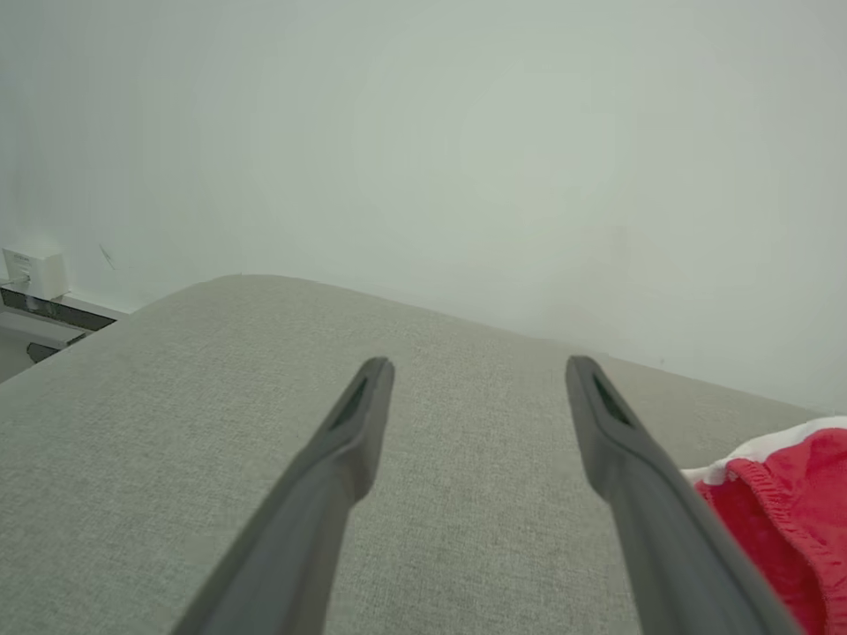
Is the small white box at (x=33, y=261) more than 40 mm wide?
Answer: Yes
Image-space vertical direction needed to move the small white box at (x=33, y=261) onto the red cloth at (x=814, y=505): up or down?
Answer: down
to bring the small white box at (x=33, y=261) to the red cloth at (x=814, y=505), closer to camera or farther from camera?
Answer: closer
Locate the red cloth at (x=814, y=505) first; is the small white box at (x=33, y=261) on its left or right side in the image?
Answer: left
